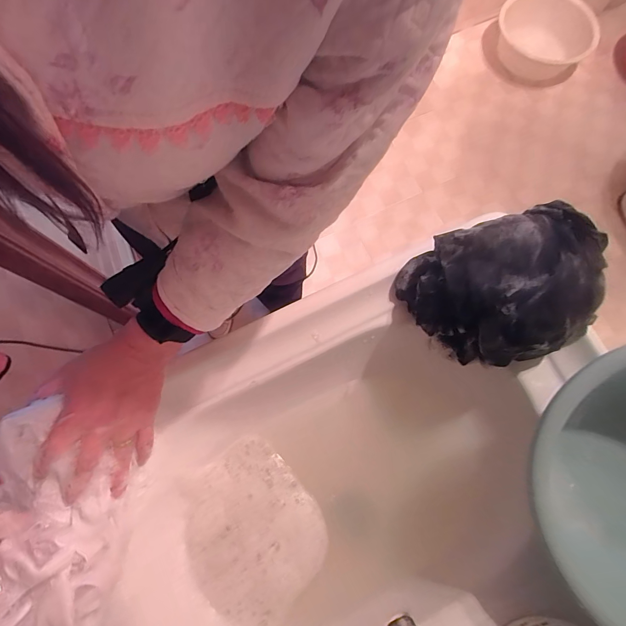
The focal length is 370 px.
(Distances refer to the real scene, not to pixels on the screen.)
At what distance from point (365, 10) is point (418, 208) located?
1.333 metres

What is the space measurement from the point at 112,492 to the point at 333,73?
16.03 inches

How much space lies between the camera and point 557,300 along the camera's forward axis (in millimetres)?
332

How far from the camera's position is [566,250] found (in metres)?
0.358

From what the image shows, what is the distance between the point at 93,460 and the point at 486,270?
420 mm

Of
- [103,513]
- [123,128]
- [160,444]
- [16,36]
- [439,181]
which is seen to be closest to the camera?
[16,36]

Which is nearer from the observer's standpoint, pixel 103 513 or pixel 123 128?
pixel 123 128

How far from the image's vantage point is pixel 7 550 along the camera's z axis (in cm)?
30.5

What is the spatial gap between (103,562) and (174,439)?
4.99 inches

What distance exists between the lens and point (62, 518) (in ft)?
1.147

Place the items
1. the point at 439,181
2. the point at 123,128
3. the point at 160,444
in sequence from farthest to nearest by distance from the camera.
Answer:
the point at 439,181
the point at 160,444
the point at 123,128

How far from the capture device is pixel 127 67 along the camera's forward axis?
0.494 feet

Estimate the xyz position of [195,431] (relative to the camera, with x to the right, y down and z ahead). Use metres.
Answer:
(-0.138, 0.138, 0.425)

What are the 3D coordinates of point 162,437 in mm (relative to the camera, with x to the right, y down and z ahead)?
(-166, 138, 403)

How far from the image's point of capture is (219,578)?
438 millimetres

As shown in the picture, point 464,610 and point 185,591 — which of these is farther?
point 185,591

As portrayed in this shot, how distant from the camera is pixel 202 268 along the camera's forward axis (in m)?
0.320

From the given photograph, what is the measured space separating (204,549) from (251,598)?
78mm

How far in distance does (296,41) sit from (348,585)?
506mm

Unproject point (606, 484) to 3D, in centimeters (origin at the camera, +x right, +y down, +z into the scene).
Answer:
(30.7, 17.9, 38.3)

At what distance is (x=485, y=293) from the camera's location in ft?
1.163

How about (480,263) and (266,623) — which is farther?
(266,623)

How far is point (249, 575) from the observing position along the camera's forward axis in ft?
1.432
